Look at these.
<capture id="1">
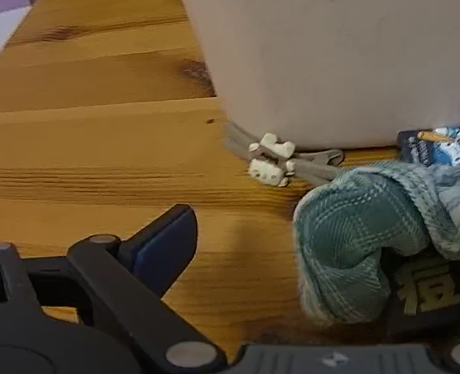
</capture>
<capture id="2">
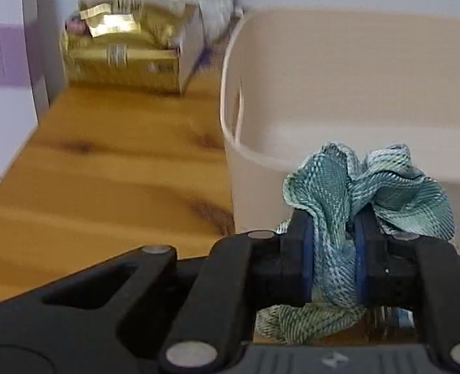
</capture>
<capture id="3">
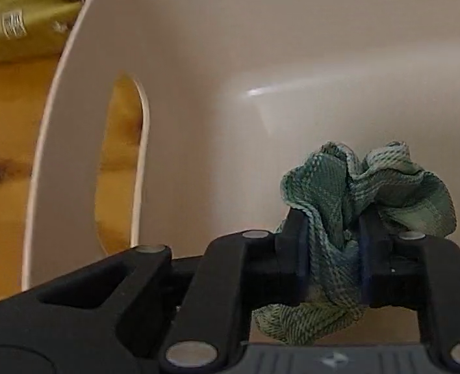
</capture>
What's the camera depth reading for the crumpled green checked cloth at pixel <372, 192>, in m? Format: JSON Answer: {"answer_m": 0.135}
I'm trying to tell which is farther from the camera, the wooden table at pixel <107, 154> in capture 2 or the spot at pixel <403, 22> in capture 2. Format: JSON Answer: {"answer": "wooden table at pixel <107, 154> in capture 2"}
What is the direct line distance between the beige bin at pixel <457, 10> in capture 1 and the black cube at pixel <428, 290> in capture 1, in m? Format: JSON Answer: {"answer_m": 0.094}
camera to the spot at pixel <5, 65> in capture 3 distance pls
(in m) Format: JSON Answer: {"answer_m": 0.364}
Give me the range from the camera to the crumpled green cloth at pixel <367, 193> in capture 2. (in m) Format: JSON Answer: {"answer_m": 0.134}
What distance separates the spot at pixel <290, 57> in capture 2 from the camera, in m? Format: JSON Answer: {"answer_m": 0.385}
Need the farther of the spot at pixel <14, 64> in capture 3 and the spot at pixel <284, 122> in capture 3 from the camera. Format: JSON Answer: {"answer": "spot at pixel <14, 64> in capture 3"}
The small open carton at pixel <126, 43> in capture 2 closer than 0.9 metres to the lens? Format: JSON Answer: {"answer": true}
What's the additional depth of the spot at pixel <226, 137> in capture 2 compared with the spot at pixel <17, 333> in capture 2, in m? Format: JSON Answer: {"answer_m": 0.164}
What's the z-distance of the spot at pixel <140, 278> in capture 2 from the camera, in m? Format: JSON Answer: {"answer_m": 0.091}
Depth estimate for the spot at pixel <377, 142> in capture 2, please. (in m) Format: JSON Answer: {"answer_m": 0.412}
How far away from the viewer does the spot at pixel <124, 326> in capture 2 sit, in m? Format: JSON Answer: {"answer_m": 0.077}
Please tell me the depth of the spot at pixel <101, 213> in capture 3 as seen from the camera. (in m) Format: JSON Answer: {"answer_m": 0.273}
